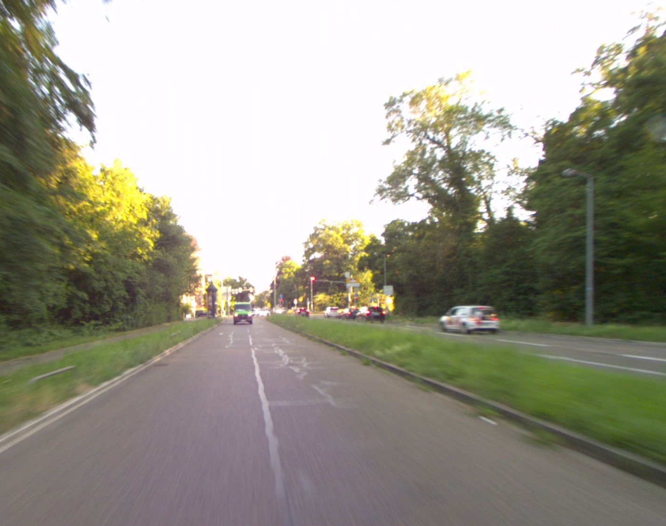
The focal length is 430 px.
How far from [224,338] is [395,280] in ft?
109

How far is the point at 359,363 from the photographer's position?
12.0m

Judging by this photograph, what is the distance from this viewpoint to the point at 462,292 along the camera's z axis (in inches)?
1617

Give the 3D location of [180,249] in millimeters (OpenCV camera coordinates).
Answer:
(-16843, -1511, 45109)

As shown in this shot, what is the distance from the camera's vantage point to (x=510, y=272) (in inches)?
1313

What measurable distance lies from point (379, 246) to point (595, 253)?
39377 millimetres

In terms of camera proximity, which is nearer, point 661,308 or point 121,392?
point 121,392

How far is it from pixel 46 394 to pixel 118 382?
2059 millimetres

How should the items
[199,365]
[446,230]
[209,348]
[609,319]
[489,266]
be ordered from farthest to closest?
[446,230] > [489,266] > [609,319] > [209,348] > [199,365]

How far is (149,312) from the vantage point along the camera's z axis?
3326 centimetres

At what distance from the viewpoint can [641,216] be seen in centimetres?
2209

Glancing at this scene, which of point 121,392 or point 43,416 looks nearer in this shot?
point 43,416

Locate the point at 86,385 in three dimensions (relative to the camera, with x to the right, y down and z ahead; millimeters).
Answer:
(-4936, 2425, 7616)

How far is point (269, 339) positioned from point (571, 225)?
16.3m

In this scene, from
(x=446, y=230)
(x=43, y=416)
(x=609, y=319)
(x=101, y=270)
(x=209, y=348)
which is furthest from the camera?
(x=446, y=230)

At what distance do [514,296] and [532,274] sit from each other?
184 centimetres

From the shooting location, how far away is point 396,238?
2139 inches

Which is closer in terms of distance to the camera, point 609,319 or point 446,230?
point 609,319

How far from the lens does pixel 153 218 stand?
114 ft

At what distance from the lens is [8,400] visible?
604cm

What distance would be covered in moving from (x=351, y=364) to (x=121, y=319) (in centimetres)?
2093

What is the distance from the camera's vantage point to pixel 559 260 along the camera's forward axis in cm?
2487

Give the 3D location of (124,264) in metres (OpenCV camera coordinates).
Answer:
(-14.69, 0.04, 28.17)
